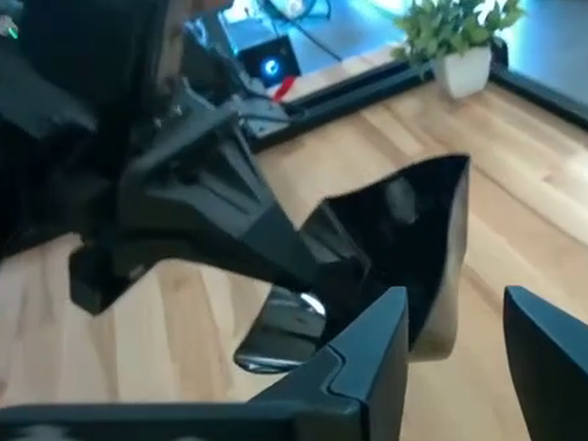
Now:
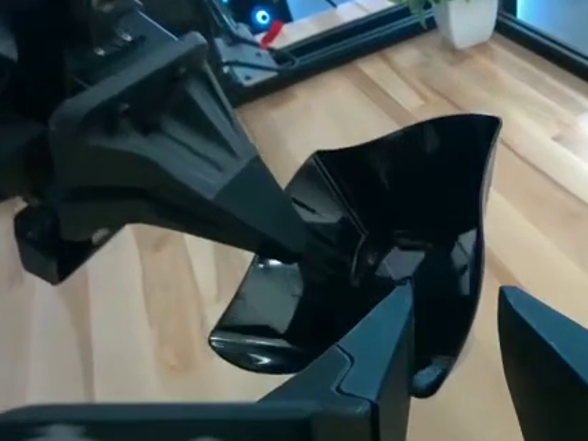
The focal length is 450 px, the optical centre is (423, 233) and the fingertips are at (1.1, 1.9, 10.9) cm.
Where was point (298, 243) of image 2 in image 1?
[310, 275]
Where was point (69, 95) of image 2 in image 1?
[133, 157]
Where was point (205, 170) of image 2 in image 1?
[234, 214]
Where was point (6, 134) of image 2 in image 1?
[81, 188]
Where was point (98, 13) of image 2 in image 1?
[160, 95]
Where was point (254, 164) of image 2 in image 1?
[273, 209]
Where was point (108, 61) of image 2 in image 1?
[162, 129]
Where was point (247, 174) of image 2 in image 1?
[267, 217]
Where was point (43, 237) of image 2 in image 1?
[91, 273]
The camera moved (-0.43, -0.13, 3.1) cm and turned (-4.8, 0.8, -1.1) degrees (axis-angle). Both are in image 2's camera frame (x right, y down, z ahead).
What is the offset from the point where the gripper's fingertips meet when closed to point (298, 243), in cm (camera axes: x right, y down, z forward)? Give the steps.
Same point in image 1: (310, 275)
Lens distortion: small
Corrected for the turn = (310, 275) rotated by (4.8, -0.8, 1.1) degrees = (303, 235)
Parallax in y = 235 − 243 = -8 px, too small to triangulate
Estimated depth ≈ 16.4 cm
Right of the camera = (x − centre x) × depth / focal length = (298 − 423) × 16.4 / 450 = -4.6 cm
Down from the camera = (y − centre y) × depth / focal length = (243 − 233) × 16.4 / 450 = 0.4 cm
Offset = (right, down, depth) − fingertips = (-4.6, 0.4, 16.4) − (1.1, 1.9, 10.9) = (-5.7, -1.5, 5.5) cm
Between the fingers? no
